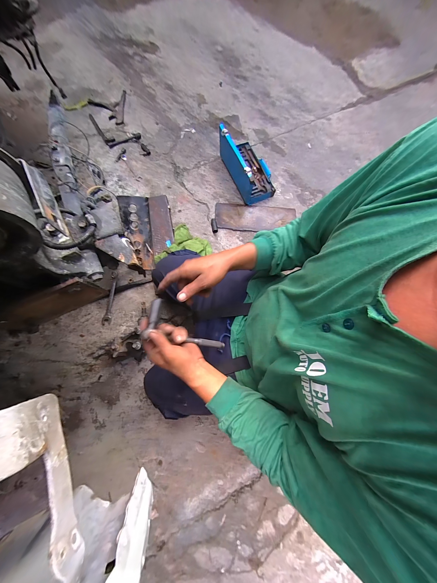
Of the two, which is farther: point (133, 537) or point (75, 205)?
point (75, 205)

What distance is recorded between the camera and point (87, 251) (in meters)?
0.367

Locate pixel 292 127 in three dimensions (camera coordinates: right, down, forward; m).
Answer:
(0.443, -0.982, 1.165)

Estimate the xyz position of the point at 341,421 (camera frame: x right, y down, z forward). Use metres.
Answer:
(0.121, 0.128, 0.192)

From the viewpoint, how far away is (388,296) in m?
0.184

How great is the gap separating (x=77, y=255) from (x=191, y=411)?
48.4 centimetres

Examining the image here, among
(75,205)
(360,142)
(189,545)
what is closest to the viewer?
(75,205)

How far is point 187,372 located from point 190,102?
157.8 cm

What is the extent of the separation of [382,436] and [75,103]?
187.1cm

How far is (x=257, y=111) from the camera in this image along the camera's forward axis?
1212 mm

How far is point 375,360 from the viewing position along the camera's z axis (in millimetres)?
177

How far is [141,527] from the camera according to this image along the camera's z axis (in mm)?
305

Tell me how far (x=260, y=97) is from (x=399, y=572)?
6.087 ft

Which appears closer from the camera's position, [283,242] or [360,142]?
[283,242]

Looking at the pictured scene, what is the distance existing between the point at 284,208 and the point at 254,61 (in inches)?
49.86

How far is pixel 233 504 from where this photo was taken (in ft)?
2.281

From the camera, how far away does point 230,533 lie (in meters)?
0.673

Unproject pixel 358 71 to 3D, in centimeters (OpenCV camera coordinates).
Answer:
(101.0, -158.5, 140.3)

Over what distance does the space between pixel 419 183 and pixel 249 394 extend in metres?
0.382

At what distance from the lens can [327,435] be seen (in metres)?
0.215

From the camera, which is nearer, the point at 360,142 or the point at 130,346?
the point at 130,346

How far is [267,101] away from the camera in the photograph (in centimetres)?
123.2

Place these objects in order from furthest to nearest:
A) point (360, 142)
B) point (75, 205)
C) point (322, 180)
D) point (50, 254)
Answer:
point (360, 142) → point (322, 180) → point (75, 205) → point (50, 254)
